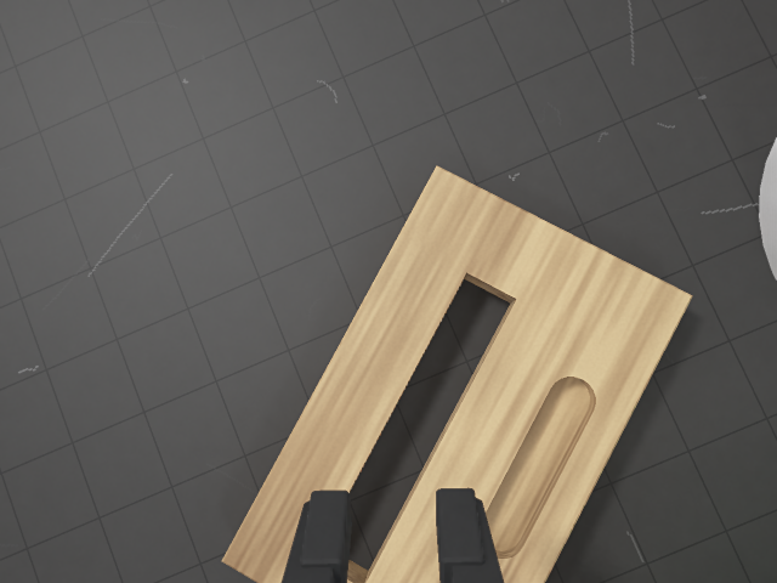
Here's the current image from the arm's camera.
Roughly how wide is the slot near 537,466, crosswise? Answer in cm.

1.2

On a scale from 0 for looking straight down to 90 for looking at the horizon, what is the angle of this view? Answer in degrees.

7

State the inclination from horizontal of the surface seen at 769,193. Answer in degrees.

90

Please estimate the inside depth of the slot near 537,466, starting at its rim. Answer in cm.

0.7

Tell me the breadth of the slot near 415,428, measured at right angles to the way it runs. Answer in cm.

1.4

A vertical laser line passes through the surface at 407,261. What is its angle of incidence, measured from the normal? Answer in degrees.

0

